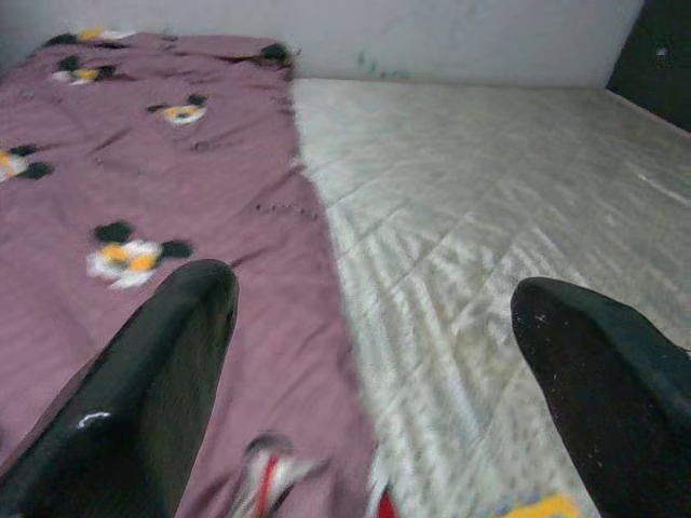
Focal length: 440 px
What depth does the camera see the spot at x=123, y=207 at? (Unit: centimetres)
Approximately 66.2 centimetres.
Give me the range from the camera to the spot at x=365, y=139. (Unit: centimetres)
It's 98.2 centimetres away.
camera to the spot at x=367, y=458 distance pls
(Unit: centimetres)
Maybe 39.6 centimetres.
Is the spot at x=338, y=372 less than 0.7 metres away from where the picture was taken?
Yep.
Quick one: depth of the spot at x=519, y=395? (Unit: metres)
I'd say 0.493 metres.
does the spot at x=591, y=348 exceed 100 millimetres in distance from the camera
Nope.
